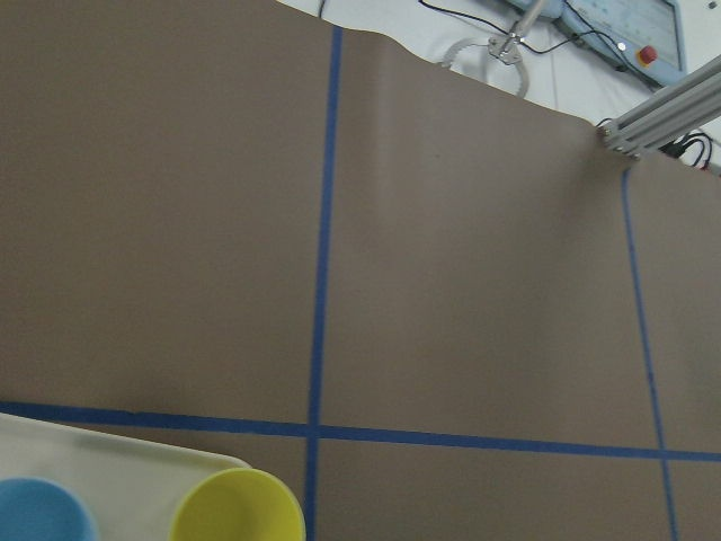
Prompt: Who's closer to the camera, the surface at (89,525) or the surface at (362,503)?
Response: The surface at (89,525)

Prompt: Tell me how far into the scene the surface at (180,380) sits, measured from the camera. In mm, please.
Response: 384 mm

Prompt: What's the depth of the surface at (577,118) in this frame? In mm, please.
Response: 669 mm

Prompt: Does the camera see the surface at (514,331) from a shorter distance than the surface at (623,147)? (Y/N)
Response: Y

